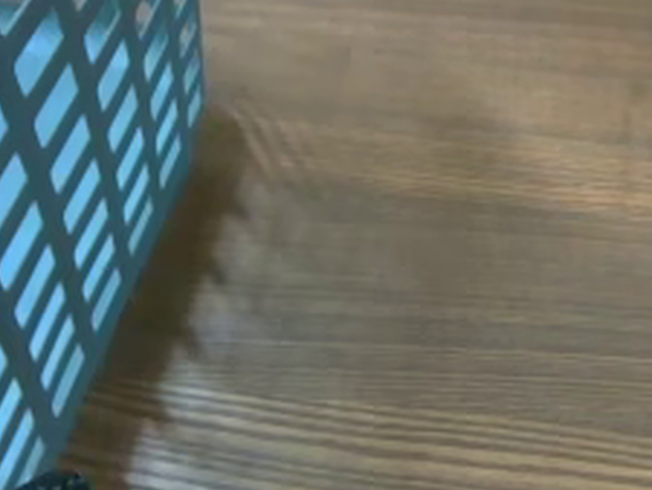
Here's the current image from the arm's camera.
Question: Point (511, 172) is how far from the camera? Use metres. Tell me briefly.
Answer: It's about 0.485 m away.

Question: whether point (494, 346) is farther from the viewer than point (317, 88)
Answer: No

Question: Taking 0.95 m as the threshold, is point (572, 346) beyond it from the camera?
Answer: No

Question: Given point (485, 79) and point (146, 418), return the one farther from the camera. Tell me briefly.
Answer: Point (485, 79) sits farther back.

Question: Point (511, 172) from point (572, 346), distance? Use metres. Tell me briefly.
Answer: Roughly 0.105 m.

